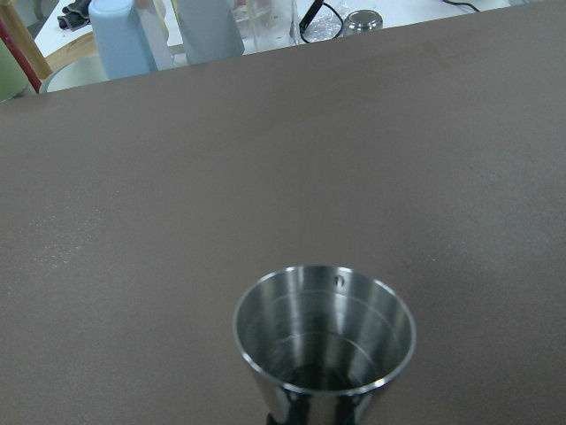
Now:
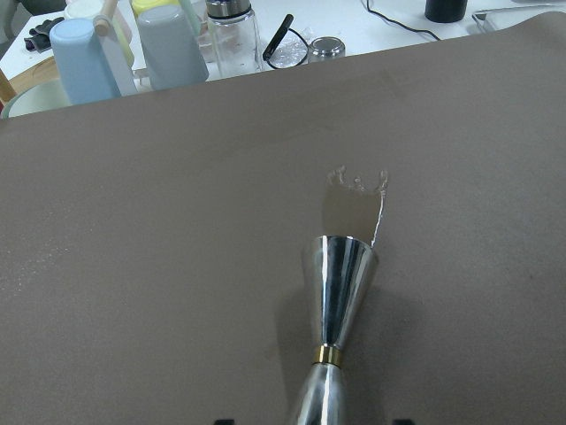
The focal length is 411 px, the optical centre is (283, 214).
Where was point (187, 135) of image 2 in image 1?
[226, 108]
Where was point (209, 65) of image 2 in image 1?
[244, 39]
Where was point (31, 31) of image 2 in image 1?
[64, 9]
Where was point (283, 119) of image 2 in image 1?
[323, 91]
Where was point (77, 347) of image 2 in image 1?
[127, 312]
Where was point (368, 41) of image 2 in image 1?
[405, 13]
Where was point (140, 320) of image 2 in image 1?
[188, 287]
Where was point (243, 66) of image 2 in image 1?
[279, 40]
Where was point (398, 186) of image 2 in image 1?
[446, 158]
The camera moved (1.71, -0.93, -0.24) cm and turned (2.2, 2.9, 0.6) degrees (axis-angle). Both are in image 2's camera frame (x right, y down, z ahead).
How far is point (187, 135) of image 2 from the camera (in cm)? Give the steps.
In image 1: (226, 108)
Lens distortion: small
Corrected for the turn = (226, 108) rotated by (-2.2, -2.9, -0.6) degrees = (204, 125)
Shift in x = 204 − 187 = 17 px
Pixels from centre = 204 − 283 = -79 px
Depth = (focal length × move right − pixels from centre × move ahead) ÷ shift = (411 × 1.71 − (-79) × (-0.24)) ÷ 17 = (702.81 − 18.96) ÷ 17 = 683.85 ÷ 17 = 40.2 cm
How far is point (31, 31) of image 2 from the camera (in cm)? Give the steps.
In image 1: (64, 9)
Lens distortion: small
Corrected for the turn = (64, 9) rotated by (-2.2, -2.9, -0.6) degrees = (39, 25)
Shift in x = 39 − 31 = 8 px, too small to triangulate
Depth by eye ≈ 84.8 cm
